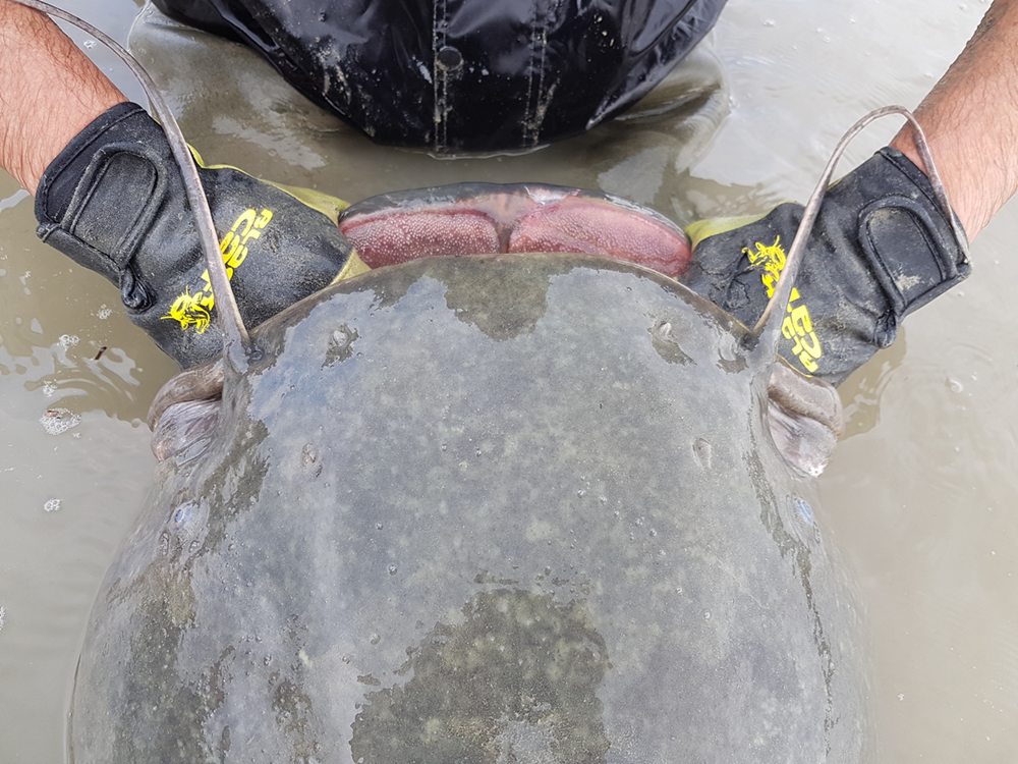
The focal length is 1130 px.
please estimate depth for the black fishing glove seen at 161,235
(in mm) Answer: 546 mm.
